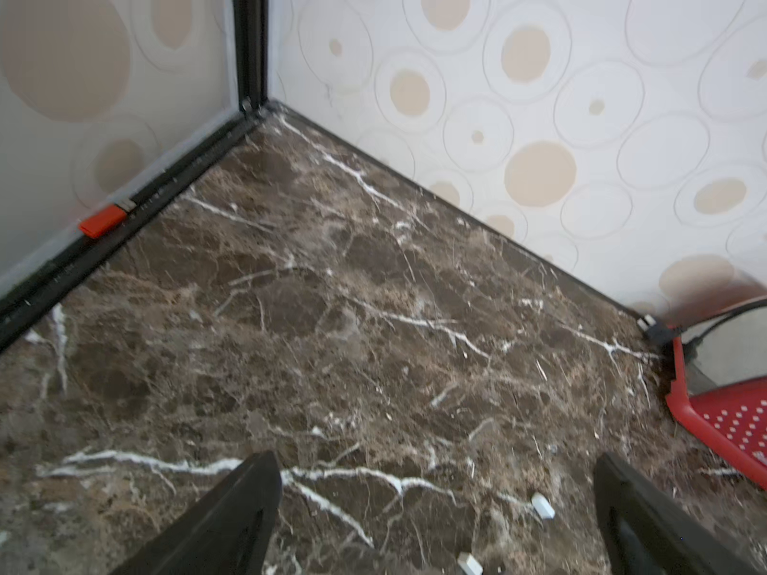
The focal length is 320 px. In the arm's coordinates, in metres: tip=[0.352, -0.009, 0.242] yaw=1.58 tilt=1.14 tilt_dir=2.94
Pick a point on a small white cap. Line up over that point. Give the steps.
Small white cap: at (546, 511)
Where the gripper would land: (314, 511)
Error right in the image ~ 0.230 m
Error up in the image ~ 0.004 m
Image right, in the arm's axes = (cos(yaw), sin(yaw)) = (cos(1.58), sin(1.58)) = (-0.009, 1.000)
Image up, in the arm's axes = (-sin(yaw), cos(yaw)) = (-1.000, -0.009)
Move = error right * image right + error up * image up = 0.230 * (-0.009, 1.000) + 0.004 * (-1.000, -0.009) = (-0.006, 0.230) m
Goal = tip + move = (0.352, -0.009) + (-0.006, 0.230) = (0.346, 0.221) m
Distance to move = sqrt((-0.006)**2 + 0.230**2) = 0.230 m
Lined up before the move (within 0.02 m)? 0.230 >= 0.02, so no
